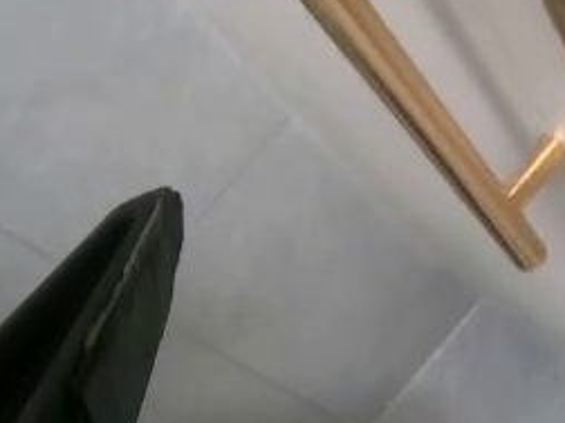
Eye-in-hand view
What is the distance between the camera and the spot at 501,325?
Roughly 0.823 m.

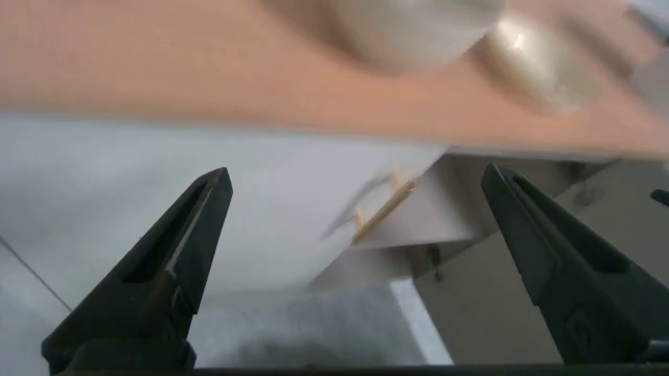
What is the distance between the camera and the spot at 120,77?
Roughly 0.145 m.

